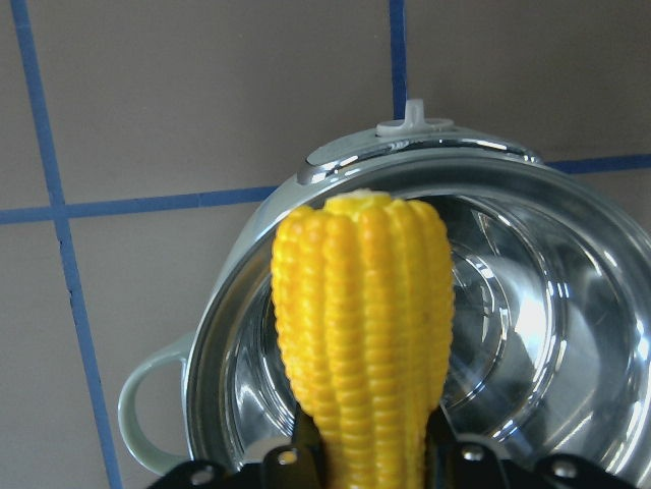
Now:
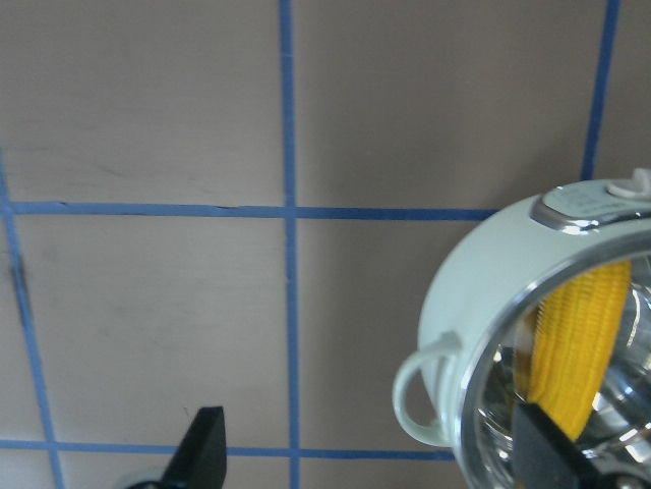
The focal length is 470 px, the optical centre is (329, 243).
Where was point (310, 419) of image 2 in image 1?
[133, 463]
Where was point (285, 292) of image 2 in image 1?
[72, 311]
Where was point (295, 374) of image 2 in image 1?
[104, 409]
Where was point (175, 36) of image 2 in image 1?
out of view
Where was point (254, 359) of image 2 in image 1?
[51, 395]
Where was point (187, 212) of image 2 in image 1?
out of view
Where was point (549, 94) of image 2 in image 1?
[337, 40]
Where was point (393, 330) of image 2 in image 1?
hidden
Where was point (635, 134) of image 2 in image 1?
[448, 78]
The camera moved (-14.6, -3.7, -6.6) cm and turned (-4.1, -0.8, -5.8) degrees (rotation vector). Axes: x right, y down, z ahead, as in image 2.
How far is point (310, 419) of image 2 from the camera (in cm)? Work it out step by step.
Match in image 1: (133, 463)
Lens distortion: small
Without the rotation = (133, 463) rotated by (4.1, 0.8, 5.8) degrees = (127, 403)
Disparity in x = 127 - 310 = -183 px
Pixels from centre = 127 - 329 = -202 px
Depth = (focal length × move right - pixels from centre × move ahead) / disparity = (470 × (-14.6) - (-202) × (-6.6)) / (-183) = (-6862 - 1333.2) / (-183) = -8195.2 / (-183) = 44.8 cm
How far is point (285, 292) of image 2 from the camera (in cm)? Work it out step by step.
Match in image 1: (72, 311)
Lens distortion: small
Without the rotation = (72, 311) rotated by (4.1, 0.8, 5.8) degrees = (78, 251)
Disparity in x = 78 - 285 = -207 px
Pixels from centre = 78 - 329 = -251 px
Depth = (focal length × move right - pixels from centre × move ahead) / disparity = (470 × (-14.6) - (-251) × (-6.6)) / (-207) = (-6862 - 1656.6) / (-207) = -8518.6 / (-207) = 41.2 cm
